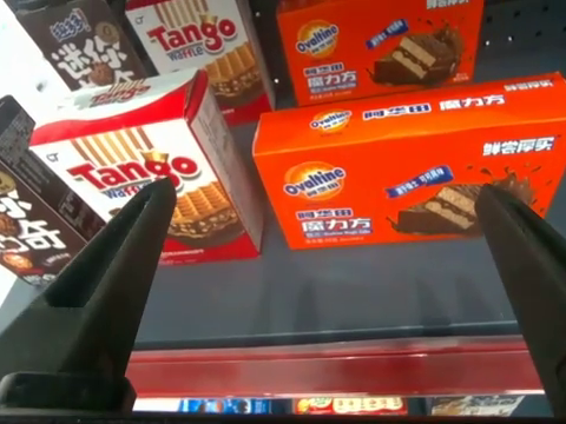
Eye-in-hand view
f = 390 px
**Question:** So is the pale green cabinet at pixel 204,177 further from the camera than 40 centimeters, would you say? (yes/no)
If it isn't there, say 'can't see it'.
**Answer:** can't see it

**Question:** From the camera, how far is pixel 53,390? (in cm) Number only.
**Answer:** 6.6

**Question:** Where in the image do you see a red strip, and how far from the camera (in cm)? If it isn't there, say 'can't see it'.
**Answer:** 330,365, 24.1 centimeters

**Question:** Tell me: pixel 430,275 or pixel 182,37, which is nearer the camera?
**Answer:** pixel 430,275

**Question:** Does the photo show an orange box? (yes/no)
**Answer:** Yes.

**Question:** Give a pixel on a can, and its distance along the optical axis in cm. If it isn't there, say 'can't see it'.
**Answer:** can't see it

